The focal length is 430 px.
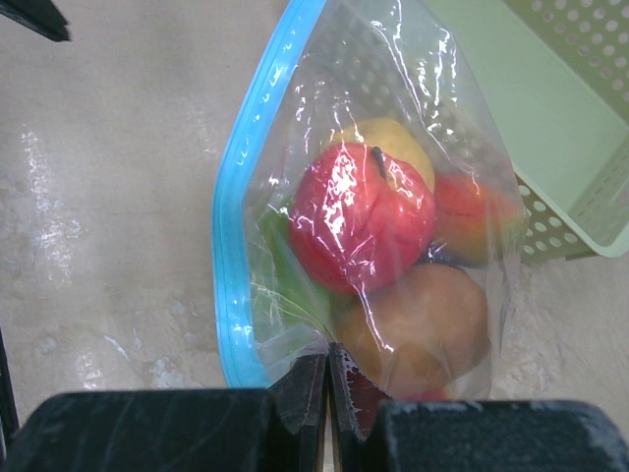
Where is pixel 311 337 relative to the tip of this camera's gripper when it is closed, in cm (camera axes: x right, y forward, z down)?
(-0.6, 0.7, -0.2)

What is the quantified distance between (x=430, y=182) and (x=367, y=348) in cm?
6.9

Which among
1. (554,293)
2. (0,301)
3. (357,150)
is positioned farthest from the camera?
(554,293)

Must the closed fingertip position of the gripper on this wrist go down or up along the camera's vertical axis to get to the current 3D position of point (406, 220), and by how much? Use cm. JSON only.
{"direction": "up", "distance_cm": 4.4}

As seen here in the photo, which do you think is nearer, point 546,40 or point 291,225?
point 291,225

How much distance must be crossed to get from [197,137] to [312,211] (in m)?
0.207

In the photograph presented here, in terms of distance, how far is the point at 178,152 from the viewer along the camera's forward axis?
318 mm

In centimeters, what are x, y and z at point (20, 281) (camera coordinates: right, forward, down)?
(-18.9, 28.1, 3.0)

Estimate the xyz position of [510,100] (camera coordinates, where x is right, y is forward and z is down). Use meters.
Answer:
(0.178, 0.378, -0.122)

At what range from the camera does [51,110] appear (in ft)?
1.018

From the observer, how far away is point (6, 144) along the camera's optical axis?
0.300 metres

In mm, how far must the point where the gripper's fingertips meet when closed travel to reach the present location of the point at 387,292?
31

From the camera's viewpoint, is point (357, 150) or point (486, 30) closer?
point (357, 150)

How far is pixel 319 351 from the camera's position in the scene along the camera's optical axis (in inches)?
5.08

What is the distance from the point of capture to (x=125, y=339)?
28.3 centimetres

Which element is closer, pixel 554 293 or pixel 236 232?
pixel 236 232

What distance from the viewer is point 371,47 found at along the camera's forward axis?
0.580 ft

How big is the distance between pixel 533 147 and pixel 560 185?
41 millimetres

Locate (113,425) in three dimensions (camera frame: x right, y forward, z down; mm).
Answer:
(-15, 32, 14)

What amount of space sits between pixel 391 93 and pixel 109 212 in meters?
0.218

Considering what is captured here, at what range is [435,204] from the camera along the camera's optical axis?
16.6cm

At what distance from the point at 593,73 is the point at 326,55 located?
13.46 inches

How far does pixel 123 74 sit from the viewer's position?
326 millimetres

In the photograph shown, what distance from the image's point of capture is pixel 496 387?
1.034ft

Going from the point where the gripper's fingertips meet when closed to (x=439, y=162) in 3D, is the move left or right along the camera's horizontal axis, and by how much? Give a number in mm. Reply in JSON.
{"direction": "right", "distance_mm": 46}

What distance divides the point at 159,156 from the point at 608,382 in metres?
0.394

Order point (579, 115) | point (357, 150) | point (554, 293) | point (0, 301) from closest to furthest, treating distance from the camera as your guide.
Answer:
1. point (357, 150)
2. point (0, 301)
3. point (554, 293)
4. point (579, 115)
